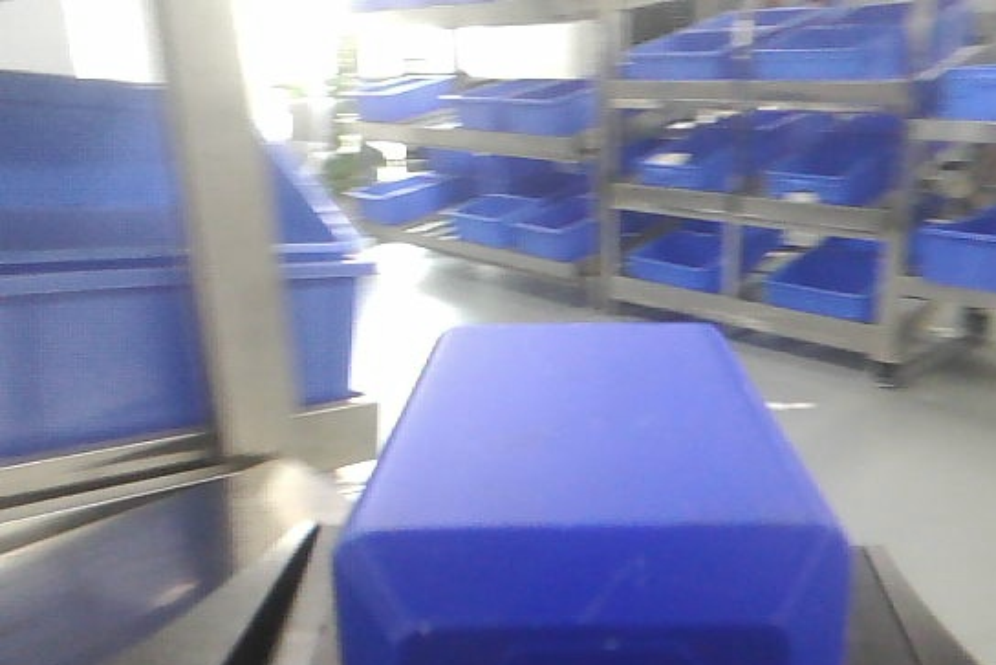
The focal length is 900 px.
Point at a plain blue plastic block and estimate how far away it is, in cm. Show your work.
Position in the image: (592, 563)
Edge pixels: (337, 601), (846, 601)
Size in pixels = 846 − 337 = 509 px
Actual size ≈ 4.4 cm
Distance from the camera = focal length × actual size / size in pixels = 900 × 4.4 / 509 = 7.8 cm
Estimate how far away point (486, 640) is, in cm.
7.4
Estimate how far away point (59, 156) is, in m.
1.04
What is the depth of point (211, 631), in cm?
8.9
